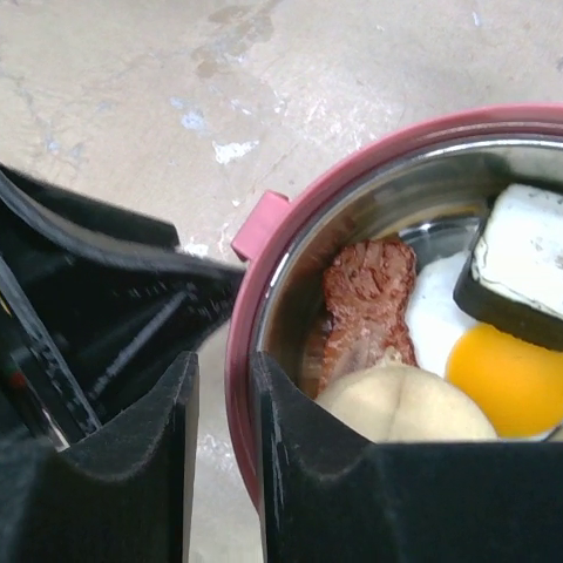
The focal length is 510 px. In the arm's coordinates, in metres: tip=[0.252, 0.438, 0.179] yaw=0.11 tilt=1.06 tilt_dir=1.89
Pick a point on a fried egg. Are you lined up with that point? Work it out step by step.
Fried egg: pixel (530, 386)
Spot straight below the gripper: (224, 378)
Error right in the image ≈ 0.084 m
Error up in the image ≈ -0.002 m
Image right, in the arm's axes = (cos(yaw), sin(yaw)) = (cos(0.11), sin(0.11)) = (0.994, 0.110)
Image up, in the arm's axes = (-sin(yaw), cos(yaw)) = (-0.110, 0.994)
Move = error right × image right + error up × image up = 0.084 × (0.994, 0.110) + (-0.002) × (-0.110, 0.994) = (0.084, 0.007) m
Goal = tip + move = (0.252, 0.438) + (0.084, 0.007) = (0.336, 0.445) m
Distance to move = √(0.084² + 0.007²) = 0.084 m
Lined up (within 0.02 m)? 0.084 ≥ 0.02, so no
